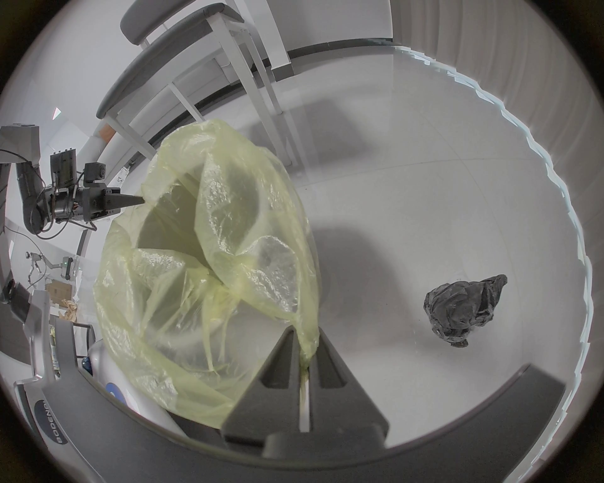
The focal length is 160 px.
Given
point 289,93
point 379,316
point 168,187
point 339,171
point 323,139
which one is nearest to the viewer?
point 168,187

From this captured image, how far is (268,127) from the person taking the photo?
0.35 meters

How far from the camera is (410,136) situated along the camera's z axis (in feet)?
1.28

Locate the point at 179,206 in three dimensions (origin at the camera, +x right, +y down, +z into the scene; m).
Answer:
(-0.165, -0.048, 0.185)

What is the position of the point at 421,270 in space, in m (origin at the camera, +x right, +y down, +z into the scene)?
(0.238, 0.057, 0.278)

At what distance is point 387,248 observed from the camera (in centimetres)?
31.2

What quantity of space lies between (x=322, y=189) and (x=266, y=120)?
0.22 m

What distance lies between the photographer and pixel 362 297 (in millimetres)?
294

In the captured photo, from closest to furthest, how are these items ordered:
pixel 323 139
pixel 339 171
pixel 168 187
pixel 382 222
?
pixel 168 187, pixel 382 222, pixel 339 171, pixel 323 139

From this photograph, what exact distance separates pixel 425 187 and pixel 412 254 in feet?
0.59

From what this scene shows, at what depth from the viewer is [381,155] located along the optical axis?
392mm

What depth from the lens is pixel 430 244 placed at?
28.8cm

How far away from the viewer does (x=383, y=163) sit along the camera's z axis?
0.38 meters

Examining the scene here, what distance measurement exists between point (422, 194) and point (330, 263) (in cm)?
27.9

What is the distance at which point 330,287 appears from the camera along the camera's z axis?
318 mm

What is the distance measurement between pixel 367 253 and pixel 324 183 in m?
0.21

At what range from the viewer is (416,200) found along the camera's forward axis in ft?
1.07

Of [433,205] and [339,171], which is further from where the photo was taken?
[339,171]

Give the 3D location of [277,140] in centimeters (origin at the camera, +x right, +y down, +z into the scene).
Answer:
(-6.3, -26.6, 38.5)

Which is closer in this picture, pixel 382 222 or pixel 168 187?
pixel 168 187

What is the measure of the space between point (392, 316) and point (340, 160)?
40.4 centimetres

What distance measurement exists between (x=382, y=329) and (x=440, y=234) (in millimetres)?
234

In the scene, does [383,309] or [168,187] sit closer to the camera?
[168,187]
